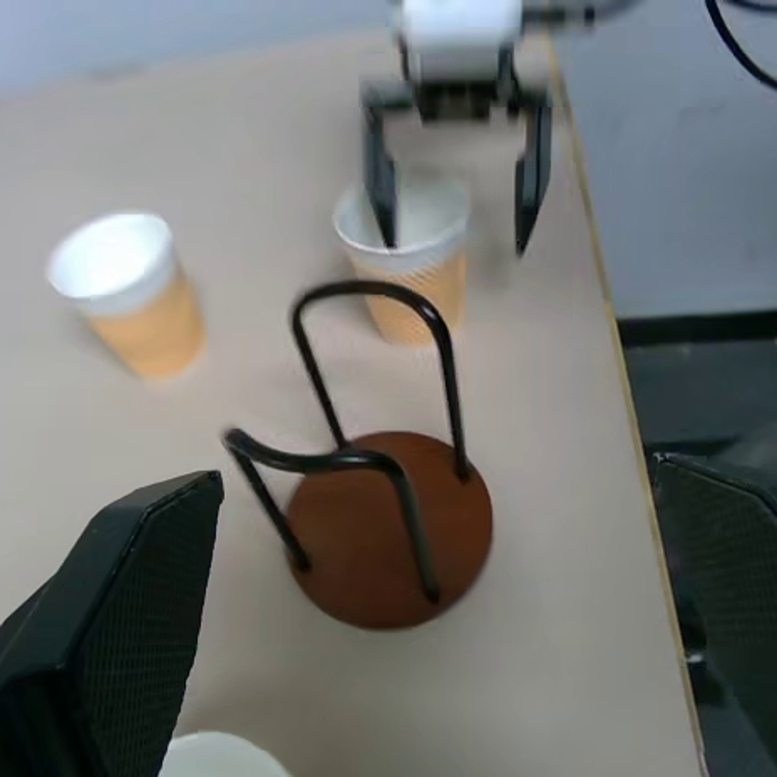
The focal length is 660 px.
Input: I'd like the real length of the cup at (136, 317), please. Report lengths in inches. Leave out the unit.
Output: 4
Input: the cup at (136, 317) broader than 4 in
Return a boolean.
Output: false
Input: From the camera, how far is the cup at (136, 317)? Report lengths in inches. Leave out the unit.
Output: 15
